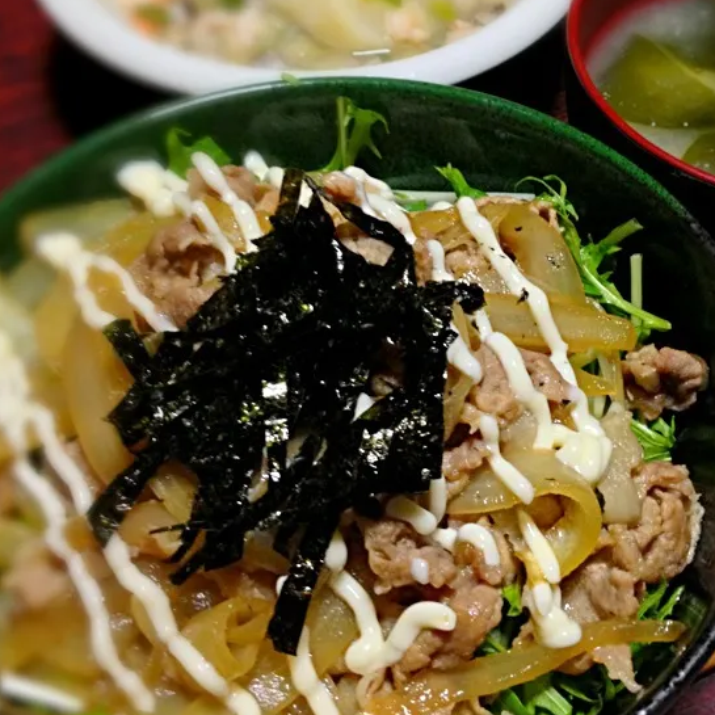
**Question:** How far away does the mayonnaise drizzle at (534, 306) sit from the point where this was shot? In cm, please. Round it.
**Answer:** 30

